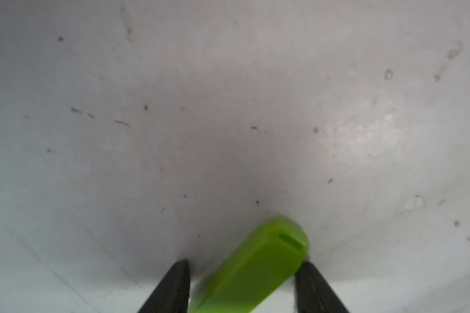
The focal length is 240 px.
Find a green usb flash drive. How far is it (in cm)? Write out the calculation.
Position in the image: (268, 256)
Endpoints: (228, 257), (267, 296)
Span in pixels = sqrt((267 - 228)**2 + (296 - 257)**2) = 55 px
Physical span ~ 2.0 cm
Depth = focal length * physical span / span in pixels = 240 * 2.0 / 55 = 8.7 cm
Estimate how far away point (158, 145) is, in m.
0.07
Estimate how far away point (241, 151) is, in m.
0.07
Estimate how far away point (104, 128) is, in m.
0.07
